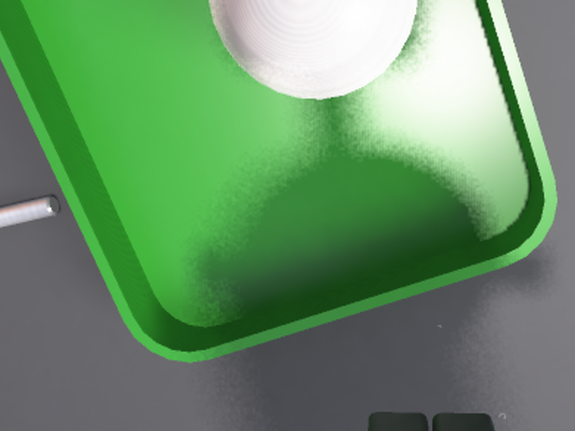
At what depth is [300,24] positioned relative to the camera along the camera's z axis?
14.7 cm

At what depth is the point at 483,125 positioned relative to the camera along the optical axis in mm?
200

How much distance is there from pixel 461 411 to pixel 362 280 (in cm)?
6.4

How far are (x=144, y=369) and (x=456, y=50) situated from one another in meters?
0.163

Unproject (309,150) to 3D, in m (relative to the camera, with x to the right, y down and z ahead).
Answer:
(0.008, -0.022, 0.211)

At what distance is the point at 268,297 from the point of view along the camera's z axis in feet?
0.749

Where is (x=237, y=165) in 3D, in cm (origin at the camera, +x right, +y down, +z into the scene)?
(-1.7, -1.7, 21.7)

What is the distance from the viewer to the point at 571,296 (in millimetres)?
213

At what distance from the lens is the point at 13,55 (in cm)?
20.0

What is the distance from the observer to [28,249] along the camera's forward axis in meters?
0.241

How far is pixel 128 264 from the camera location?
0.738ft

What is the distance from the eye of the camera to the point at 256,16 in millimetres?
150
